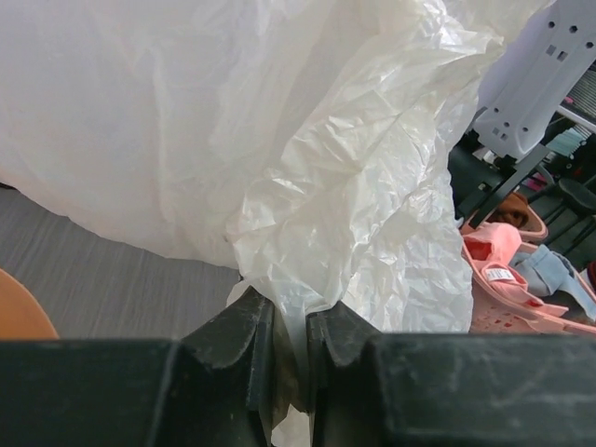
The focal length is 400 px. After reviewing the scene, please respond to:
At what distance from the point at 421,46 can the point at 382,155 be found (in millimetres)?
43

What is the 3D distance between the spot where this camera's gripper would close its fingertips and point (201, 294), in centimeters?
47.8

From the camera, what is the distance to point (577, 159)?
4.03 m

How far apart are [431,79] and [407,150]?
0.088ft

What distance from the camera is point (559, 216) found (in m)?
3.14

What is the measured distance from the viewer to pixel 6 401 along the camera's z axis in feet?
0.10

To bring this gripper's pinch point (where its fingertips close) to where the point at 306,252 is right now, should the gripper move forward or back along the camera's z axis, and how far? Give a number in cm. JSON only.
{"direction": "back", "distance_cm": 3.6}

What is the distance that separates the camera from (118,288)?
0.55 metres

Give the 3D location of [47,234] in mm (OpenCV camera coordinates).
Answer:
(-356, 15, 565)

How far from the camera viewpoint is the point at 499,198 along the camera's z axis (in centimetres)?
41.9

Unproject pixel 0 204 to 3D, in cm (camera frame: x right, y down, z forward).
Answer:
(-42.5, -2.7, 56.8)

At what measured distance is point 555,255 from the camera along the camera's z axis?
2.261ft

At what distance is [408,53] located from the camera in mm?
136

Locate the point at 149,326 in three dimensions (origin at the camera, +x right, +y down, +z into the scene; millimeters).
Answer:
(-195, 135, 526)

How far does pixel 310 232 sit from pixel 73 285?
1.677 feet

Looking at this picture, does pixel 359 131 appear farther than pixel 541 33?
No

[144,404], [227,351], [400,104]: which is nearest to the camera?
[144,404]

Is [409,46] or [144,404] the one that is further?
[409,46]

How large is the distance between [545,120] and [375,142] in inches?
13.79

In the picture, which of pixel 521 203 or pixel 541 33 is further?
pixel 521 203

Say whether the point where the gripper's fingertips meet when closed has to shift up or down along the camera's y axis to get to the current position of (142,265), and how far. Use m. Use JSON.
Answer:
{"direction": "down", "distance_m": 0.044}

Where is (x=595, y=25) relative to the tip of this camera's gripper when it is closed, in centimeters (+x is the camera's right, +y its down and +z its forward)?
(23.6, -17.4, 16.4)

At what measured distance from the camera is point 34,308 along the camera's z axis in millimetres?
236

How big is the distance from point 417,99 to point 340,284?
0.234 feet

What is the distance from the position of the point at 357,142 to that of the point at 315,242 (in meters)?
0.04

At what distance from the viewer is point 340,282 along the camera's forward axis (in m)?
0.11

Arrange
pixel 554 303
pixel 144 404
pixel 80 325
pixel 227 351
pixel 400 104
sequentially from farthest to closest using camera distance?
pixel 554 303 → pixel 80 325 → pixel 400 104 → pixel 227 351 → pixel 144 404
